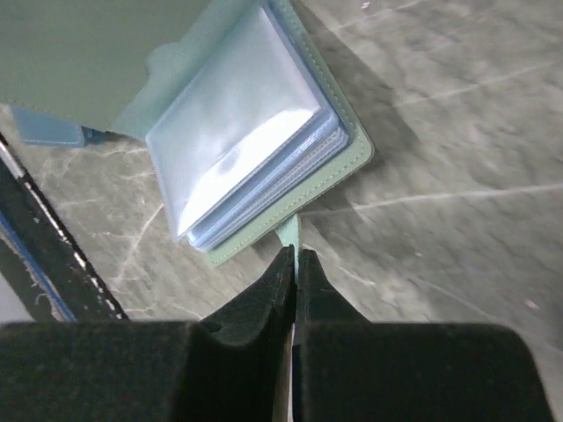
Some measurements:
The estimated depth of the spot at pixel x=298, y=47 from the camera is 15.1 cm.
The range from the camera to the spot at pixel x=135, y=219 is 25.2 cm.
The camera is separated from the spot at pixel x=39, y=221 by 31.1 cm.
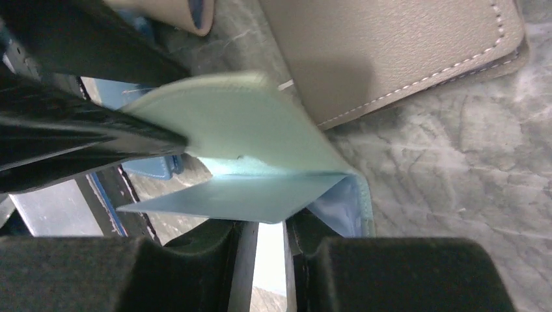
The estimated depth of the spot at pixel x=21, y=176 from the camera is 12.2 cm.
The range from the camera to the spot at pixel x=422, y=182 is 11.9 cm.
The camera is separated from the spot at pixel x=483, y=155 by 10.4 cm.
